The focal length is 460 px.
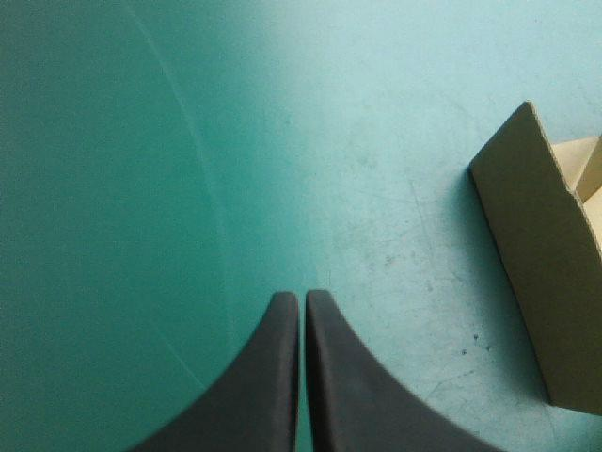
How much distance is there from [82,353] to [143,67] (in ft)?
0.798

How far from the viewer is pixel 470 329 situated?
1.091ft

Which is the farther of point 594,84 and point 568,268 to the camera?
point 594,84

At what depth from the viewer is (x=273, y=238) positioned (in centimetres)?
36.1

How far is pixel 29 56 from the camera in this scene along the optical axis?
42.8 cm

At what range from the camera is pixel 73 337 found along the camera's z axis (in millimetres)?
348

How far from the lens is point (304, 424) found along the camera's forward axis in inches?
12.64

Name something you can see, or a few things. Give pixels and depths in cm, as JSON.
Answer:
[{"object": "box", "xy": [550, 273], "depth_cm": 29.1}]

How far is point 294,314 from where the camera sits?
10.3 centimetres

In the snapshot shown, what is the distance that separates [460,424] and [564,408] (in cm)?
6.5

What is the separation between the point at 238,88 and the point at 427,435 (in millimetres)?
374

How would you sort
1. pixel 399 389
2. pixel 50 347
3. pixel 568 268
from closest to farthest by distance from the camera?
pixel 399 389 < pixel 568 268 < pixel 50 347

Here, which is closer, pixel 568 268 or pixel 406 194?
pixel 568 268

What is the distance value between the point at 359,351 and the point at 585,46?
0.417 m

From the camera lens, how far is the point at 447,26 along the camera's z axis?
410 mm

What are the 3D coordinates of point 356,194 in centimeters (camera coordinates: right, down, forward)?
(4.7, -0.7, 36.8)

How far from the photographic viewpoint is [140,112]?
403 mm

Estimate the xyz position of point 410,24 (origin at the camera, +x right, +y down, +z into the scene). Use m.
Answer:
(0.100, -0.157, 0.413)
